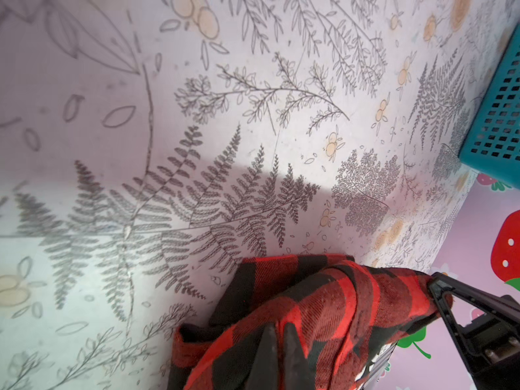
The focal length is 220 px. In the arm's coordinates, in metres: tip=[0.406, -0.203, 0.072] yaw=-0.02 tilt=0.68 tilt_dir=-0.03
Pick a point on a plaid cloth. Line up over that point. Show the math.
Plaid cloth: pixel (306, 316)
Spot straight below the gripper: (216, 256)
Offset right in the image ≈ 0.023 m
Offset up in the image ≈ -0.016 m
Image right, in the arm's axes = (cos(yaw), sin(yaw)) = (cos(-0.02), sin(-0.02)) = (1.000, -0.020)
Image up, in the arm's axes = (-sin(yaw), cos(yaw)) = (0.020, 1.000)
Move = offset right · image right + offset up · image up = 0.023 · (1.000, -0.020) + (-0.016) · (0.020, 1.000) = (0.023, -0.016) m
Target = tip + move = (0.406, -0.203) + (0.023, -0.016) = (0.429, -0.219) m
Distance to move = √(0.023² + (-0.016)²) = 0.028 m
Already lined up (within 0.02 m)? 0.028 ≥ 0.02, so no
